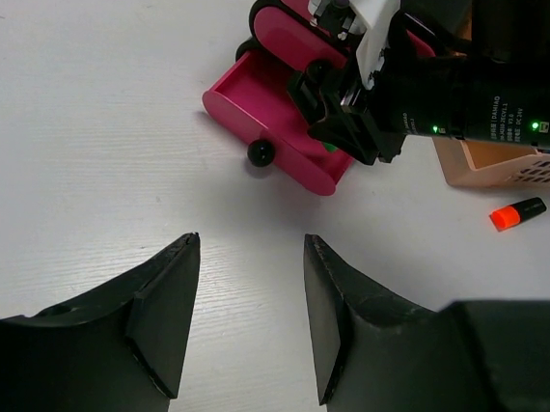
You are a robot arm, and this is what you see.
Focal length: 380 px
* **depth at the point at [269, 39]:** 401 mm.
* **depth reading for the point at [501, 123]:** 230 mm.
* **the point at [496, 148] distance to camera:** 521 mm.
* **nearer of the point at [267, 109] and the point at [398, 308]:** The point at [398, 308].
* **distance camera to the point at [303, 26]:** 372 mm.
